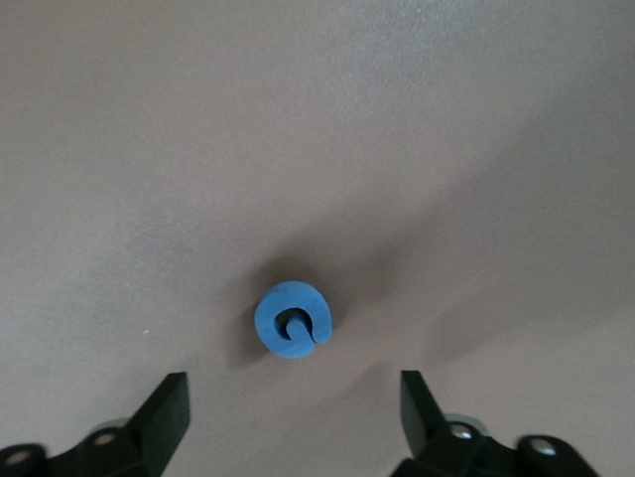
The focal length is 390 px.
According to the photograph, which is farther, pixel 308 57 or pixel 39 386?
pixel 39 386

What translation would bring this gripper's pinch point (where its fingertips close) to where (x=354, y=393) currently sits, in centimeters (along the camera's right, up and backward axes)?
(2.7, -1.1, -1.5)

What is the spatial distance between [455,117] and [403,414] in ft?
0.380

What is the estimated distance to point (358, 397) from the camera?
179 millimetres

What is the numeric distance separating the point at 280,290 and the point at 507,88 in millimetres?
119

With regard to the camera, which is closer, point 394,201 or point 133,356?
point 394,201

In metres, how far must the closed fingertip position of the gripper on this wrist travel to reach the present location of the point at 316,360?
0.016

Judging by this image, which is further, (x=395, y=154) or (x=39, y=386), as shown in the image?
(x=39, y=386)

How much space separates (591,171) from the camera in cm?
15.1

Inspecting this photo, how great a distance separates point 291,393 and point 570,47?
0.600 feet

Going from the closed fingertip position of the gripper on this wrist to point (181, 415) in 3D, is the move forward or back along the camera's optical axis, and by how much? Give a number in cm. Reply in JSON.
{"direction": "back", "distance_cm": 2.3}

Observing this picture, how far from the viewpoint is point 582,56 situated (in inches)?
5.59

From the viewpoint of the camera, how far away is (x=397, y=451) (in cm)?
18.5

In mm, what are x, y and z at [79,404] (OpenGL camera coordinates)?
(-118, -81, -187)

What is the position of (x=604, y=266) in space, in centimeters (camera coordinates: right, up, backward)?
(11.9, -1.1, -15.9)

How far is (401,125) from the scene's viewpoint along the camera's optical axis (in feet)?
0.494

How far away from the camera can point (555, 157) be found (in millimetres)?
151

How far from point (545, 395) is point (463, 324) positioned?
0.053 m

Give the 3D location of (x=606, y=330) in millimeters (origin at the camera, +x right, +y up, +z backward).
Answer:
(125, -39, -166)

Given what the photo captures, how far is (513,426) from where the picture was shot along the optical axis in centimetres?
17.9

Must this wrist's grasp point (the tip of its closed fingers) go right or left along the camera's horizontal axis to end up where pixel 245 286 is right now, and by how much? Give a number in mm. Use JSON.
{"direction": "left", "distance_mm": 22}

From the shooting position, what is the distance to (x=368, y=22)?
0.143 metres

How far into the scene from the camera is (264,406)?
183mm

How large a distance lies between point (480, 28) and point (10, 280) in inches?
8.88

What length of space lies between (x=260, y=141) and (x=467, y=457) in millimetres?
127
